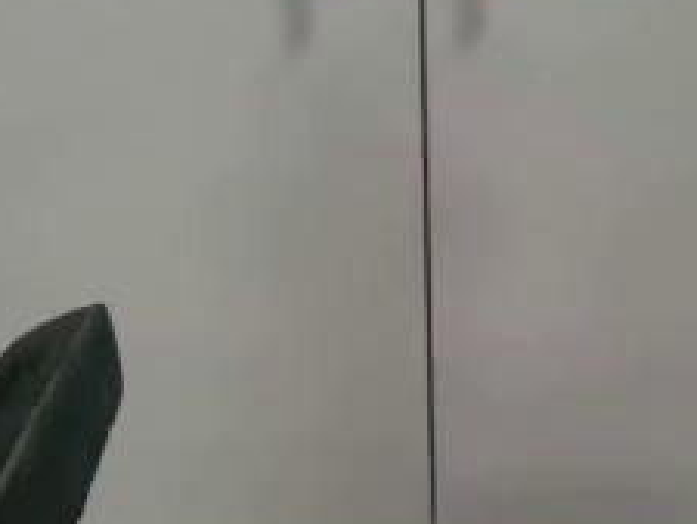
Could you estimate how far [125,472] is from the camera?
0.695m

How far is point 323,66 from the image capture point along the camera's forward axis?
1.639 feet

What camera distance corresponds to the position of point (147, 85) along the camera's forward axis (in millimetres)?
512

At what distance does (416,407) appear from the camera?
0.641 meters

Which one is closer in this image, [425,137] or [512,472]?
[425,137]

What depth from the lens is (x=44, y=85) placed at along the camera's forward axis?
515mm

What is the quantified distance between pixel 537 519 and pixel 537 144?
313mm

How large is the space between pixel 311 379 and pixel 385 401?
50mm

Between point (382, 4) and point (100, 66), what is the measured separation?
0.140 m

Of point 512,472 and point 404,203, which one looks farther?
point 512,472

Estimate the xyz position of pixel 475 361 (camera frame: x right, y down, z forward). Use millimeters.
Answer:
(78, 60, 614)

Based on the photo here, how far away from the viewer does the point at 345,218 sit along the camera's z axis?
0.555 meters

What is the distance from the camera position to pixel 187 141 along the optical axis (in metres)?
0.530

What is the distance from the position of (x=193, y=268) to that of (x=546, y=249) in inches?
7.80

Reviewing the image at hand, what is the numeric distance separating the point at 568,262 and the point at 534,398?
110mm

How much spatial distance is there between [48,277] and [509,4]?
299mm

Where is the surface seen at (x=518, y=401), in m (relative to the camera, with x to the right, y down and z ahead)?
(0.109, 0.088, 0.635)

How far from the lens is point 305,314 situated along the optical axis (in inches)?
23.51

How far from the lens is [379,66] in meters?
0.498

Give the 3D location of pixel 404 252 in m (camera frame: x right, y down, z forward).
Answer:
(0.031, -0.005, 0.566)

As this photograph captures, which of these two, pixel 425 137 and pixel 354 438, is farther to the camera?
pixel 354 438
